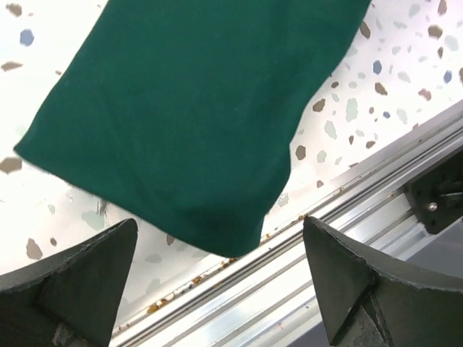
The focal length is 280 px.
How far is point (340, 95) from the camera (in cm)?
31.8
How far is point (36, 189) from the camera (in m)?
0.26
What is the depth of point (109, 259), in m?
0.11
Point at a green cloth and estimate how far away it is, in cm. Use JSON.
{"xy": [171, 117], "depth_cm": 22.1}
